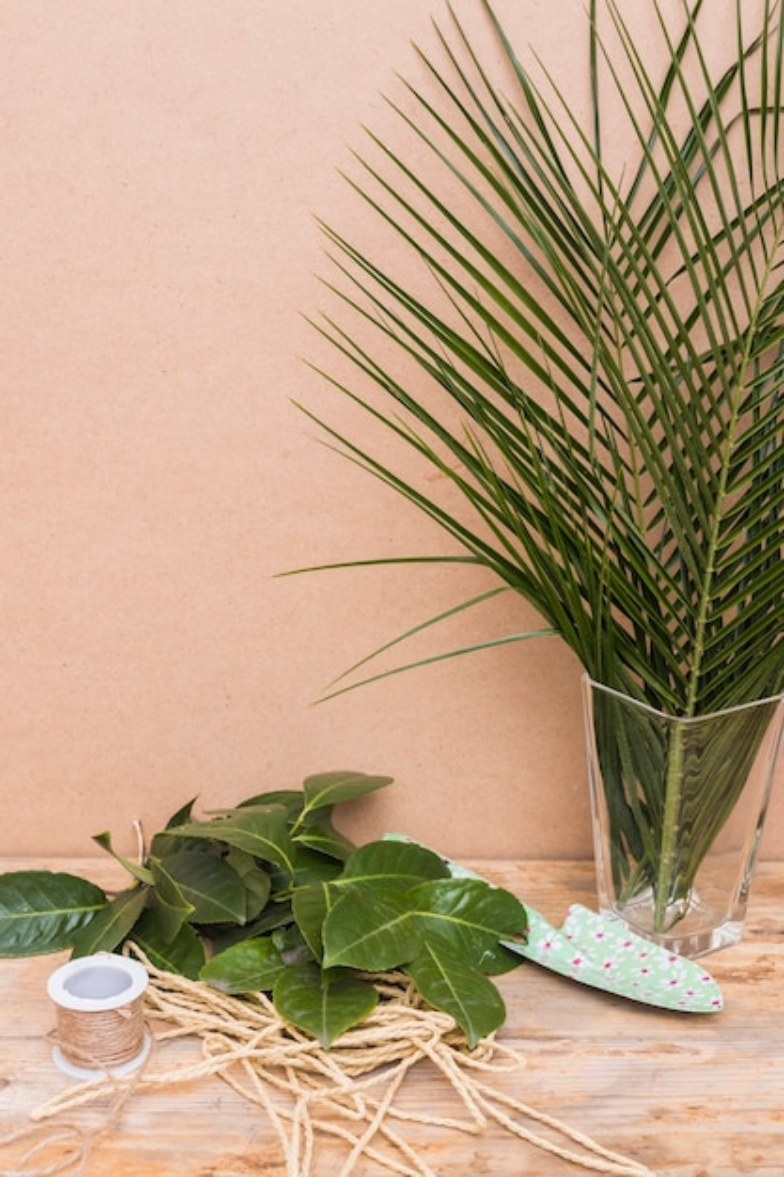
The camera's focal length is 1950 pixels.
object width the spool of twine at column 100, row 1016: 1.8 inches
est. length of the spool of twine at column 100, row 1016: 2.6 inches
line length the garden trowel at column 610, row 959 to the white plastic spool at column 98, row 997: 11.6 inches
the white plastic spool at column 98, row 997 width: 1.9 inches
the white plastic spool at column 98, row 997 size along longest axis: 2.7 inches
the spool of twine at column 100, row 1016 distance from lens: 41.4 inches
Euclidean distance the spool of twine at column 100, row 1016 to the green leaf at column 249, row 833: 6.3 inches
